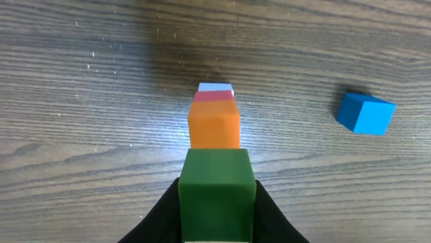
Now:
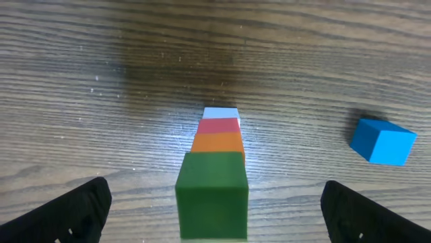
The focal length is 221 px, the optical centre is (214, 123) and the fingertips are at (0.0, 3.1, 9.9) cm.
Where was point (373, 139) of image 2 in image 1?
[357, 111]
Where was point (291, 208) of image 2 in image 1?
[282, 181]
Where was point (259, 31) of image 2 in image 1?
[251, 7]
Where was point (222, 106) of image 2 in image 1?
[216, 81]
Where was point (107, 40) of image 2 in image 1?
[102, 15]
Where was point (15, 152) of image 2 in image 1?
[12, 130]
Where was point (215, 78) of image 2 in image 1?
[209, 54]
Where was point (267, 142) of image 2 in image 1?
[259, 117]
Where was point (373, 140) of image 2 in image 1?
[357, 112]
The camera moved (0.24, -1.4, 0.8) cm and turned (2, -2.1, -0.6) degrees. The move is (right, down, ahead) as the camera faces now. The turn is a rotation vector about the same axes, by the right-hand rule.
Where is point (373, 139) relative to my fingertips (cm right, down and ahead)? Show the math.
Match in image 1: (357, 111)
Lens distortion: small
Corrected for the turn = (357, 111) rotated by (-2, 2.1, 0.6) degrees = (369, 120)
Shift in y = 120 − 139 = -19 px
Pixels from centre = 120 − 123 = -3 px
Depth = (focal length × move down − pixels from centre × move ahead) ÷ shift = (221 × (-1.4) − (-3) × 0.8) ÷ (-19) = (-309.4 − (-2.4)) ÷ (-19) = -307 ÷ (-19) = 16.2 cm
Right of the camera ≈ 11.8 cm
Down from the camera ≈ 1.1 cm
Offset = (right, down, depth) − fingertips = (11.8, 1.1, 16.2) − (0.0, 3.1, 9.9) = (11.8, -2.0, 6.3) cm
Between the fingers? no
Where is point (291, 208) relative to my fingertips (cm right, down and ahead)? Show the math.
Match in image 1: (282, 181)
Lens distortion: small
Corrected for the turn = (282, 181) rotated by (-2, 2.1, 0.6) degrees = (291, 191)
Shift in y = 191 − 208 = -17 px
Pixels from centre = 191 − 123 = 68 px
Depth = (focal length × move down − pixels from centre × move ahead) ÷ shift = (221 × (-1.4) − 68 × 0.8) ÷ (-17) = (-309.4 − 54.4) ÷ (-17) = -363.8 ÷ (-17) = 21.4 cm
Right of the camera = (x − centre x) × depth ÷ focal length = (291 − 214) × 21.4 ÷ 221 = 7.5 cm
Down from the camera = (y − centre y) × depth ÷ focal length = (208 − 123) × 21.4 ÷ 221 = 8.2 cm
Offset = (right, down, depth) − fingertips = (7.5, 8.2, 21.4) − (0.0, 3.1, 9.9) = (7.5, 5.1, 11.5) cm
Between the fingers? no
